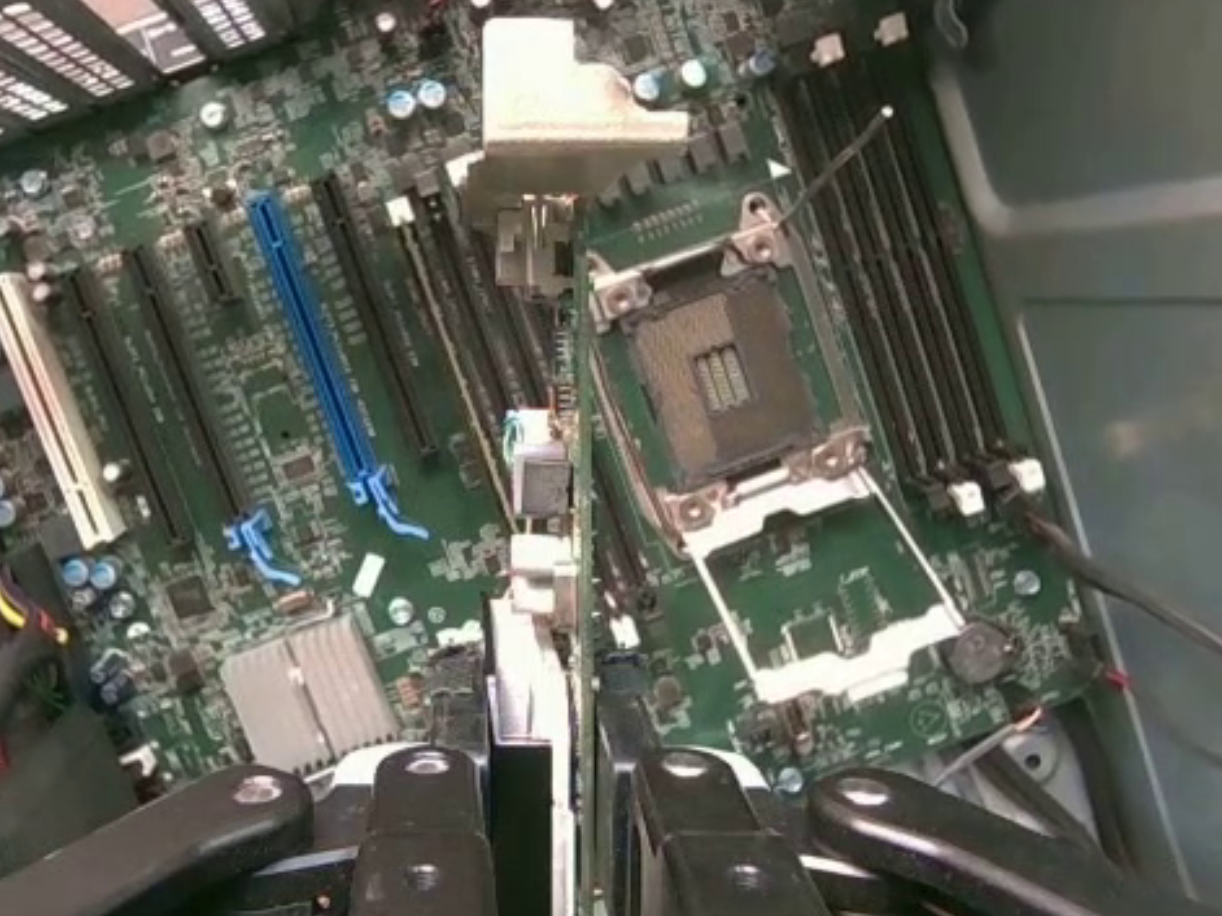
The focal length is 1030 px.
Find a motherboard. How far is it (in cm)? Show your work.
Location: (247, 377)
Edge pixels: (63, 596), (966, 224)
Span in the image = sqrt((966 - 63)^2 + (596 - 224)^2) = 977 px
True span ≈ 30.7 cm
Depth = focal length * true span / span in the image = 1030 * 30.7 / 977 = 32.4 cm
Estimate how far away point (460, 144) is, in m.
0.314
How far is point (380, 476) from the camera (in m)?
0.310
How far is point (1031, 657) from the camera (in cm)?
33.7
